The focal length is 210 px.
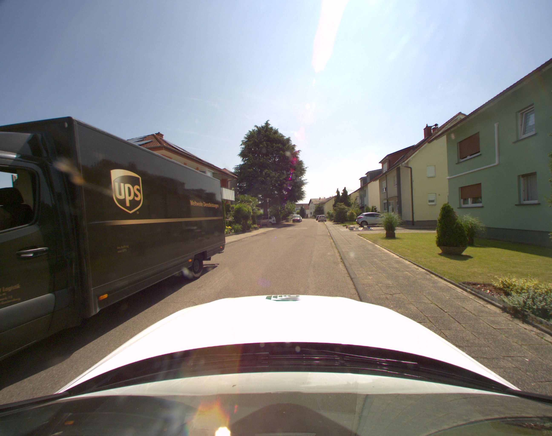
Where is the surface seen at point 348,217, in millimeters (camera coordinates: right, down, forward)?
(9296, 66, 28083)

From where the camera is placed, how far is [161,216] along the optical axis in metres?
3.92

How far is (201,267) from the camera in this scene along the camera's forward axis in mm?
5585

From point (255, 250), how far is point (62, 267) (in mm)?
7431

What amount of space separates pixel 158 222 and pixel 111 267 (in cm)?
113

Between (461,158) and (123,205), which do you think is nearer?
(123,205)

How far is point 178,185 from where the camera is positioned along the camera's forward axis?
4.61 meters

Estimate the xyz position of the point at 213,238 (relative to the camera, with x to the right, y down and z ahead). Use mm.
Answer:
(-1965, 642, 6138)

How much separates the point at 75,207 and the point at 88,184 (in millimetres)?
356

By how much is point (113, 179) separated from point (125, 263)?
121cm

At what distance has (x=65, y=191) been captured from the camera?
9.20 ft

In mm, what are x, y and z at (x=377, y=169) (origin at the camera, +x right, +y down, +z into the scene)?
(17475, -8377, 37060)

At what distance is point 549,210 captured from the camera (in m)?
2.54

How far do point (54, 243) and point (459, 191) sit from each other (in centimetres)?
1721

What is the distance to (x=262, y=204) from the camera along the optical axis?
138ft

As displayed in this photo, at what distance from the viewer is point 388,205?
2640 cm

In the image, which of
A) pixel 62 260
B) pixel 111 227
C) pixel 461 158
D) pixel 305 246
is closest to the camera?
pixel 62 260

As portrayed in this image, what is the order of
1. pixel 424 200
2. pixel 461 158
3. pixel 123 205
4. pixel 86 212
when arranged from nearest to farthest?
pixel 86 212 < pixel 123 205 < pixel 461 158 < pixel 424 200

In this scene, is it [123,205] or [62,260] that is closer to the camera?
[62,260]

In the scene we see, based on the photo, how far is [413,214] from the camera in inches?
801

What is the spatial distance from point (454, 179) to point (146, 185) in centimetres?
1651

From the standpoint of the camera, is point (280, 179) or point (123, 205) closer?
point (123, 205)

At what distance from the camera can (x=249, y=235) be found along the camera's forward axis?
17848mm
